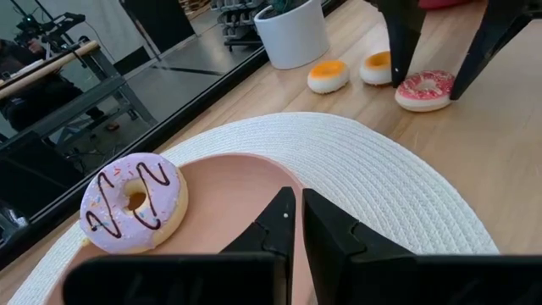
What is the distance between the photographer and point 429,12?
1.238 feet

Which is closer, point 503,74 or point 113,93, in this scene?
point 503,74

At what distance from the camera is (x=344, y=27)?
449mm

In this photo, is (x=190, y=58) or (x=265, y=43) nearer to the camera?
(x=265, y=43)

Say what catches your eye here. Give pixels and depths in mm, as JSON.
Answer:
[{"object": "purple donut", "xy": [132, 202], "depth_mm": 225}]

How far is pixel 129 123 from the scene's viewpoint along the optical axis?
8.289 feet

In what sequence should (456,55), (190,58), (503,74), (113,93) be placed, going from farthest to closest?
1. (190,58)
2. (113,93)
3. (456,55)
4. (503,74)

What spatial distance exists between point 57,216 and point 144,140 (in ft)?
0.427

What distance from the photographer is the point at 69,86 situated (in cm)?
208.0

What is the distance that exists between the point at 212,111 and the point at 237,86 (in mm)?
63

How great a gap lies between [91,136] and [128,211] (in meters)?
2.617

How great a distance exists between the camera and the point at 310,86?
32.0cm

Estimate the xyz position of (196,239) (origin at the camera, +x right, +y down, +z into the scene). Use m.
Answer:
(-0.060, 0.065, 0.213)

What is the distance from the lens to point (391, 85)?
283 millimetres

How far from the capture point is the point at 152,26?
11.405 ft

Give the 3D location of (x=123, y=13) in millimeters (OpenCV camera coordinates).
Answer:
(-1920, -1810, 3475)

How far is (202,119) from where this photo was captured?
38.4cm

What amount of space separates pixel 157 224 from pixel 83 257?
70 mm
